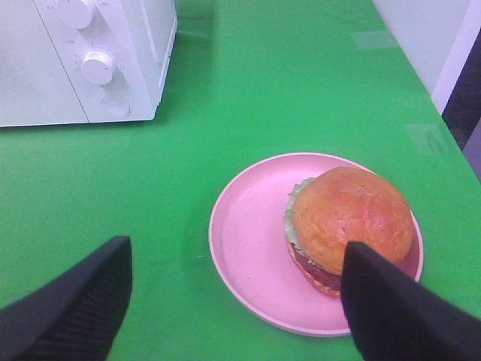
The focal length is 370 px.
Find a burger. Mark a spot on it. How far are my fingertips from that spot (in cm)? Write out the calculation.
Where the fingertips would meet: pixel (241, 264), depth ≈ 12.0 cm
Burger: pixel (346, 204), depth ≈ 31.5 cm
Ahead = object depth - fingertip depth = 31.5 - 12.0 = 19.5 cm
Right of the fingertips ≈ 8.8 cm
Down from the fingertips ≈ 0.0 cm
Straight-line distance = √(ahead² + right² + down²) = √(19.5² + 8.8² + 0.0²) = 21.4 cm
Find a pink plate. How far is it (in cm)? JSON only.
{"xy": [254, 265], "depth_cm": 38.4}
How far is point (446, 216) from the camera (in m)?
0.414
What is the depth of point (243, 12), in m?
0.738
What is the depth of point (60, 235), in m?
0.425
